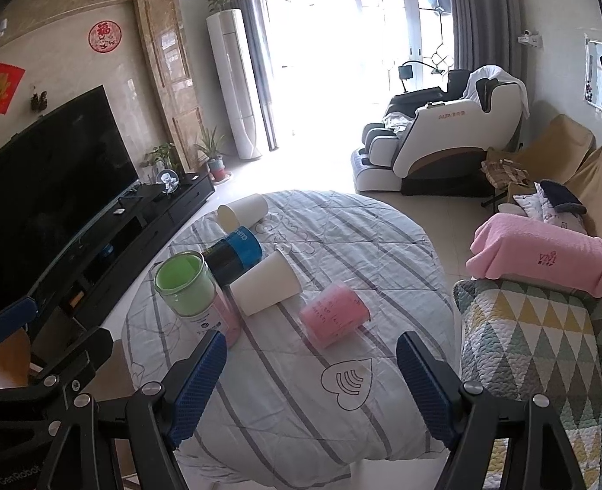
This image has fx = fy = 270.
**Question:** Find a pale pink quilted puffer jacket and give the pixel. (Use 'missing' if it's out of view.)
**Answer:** missing

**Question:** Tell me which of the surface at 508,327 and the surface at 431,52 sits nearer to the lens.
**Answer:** The surface at 508,327

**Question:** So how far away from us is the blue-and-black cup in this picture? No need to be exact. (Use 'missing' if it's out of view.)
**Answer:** 0.41m

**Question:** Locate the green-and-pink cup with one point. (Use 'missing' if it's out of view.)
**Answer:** 194,294

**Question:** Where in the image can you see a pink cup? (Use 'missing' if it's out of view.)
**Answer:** 335,316

